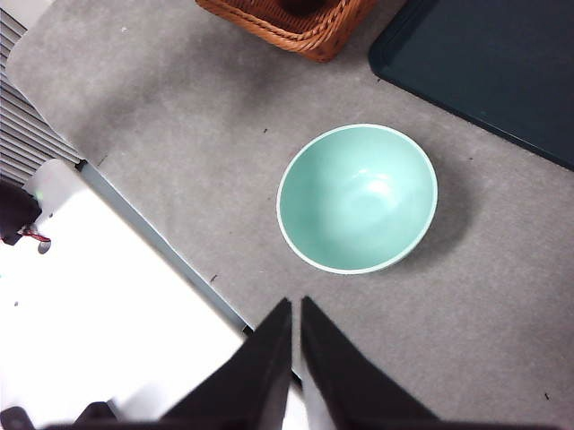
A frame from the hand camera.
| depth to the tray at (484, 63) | 35.5 centimetres |
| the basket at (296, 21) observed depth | 44.3 centimetres |
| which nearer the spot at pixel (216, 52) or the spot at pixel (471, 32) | the spot at pixel (471, 32) |
